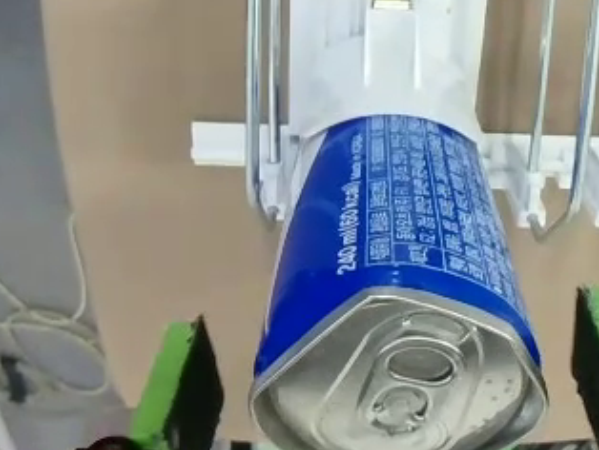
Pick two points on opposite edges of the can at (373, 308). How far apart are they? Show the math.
Physical size ≈ 4.6 cm
Edge pixels: (262, 341), (511, 269)
Size in the image = √((511 − 262)² + (341 − 269)²) = 259 px
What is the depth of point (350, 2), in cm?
22.2
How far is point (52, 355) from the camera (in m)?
1.472
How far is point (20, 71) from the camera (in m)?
1.197
